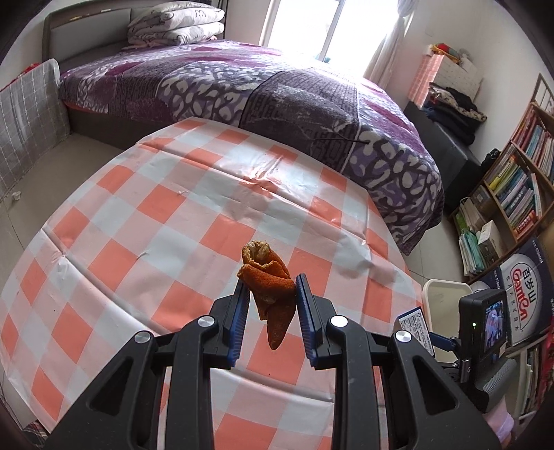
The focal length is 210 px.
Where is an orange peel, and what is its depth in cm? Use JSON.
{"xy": [268, 287], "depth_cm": 10.0}
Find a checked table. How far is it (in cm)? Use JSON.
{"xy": [145, 221], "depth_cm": 25.2}
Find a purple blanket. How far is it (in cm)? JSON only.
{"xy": [277, 86], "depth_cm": 44.8}
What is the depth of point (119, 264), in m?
0.209
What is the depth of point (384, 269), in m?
0.291
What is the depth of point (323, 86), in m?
0.546
